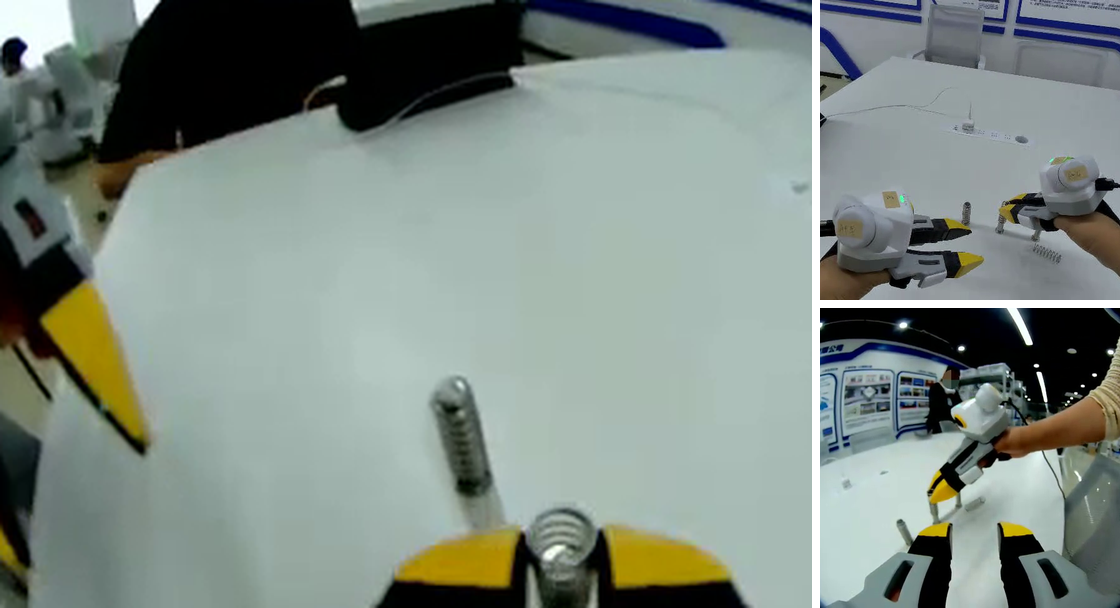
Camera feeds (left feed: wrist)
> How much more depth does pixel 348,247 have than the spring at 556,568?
26.4 cm.
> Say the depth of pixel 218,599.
18.3 cm.
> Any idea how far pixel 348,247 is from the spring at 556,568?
29.2 cm.
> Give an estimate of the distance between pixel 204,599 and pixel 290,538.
4.8 cm.
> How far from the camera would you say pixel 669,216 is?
33.8 cm.
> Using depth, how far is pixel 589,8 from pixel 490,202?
345.5 cm.
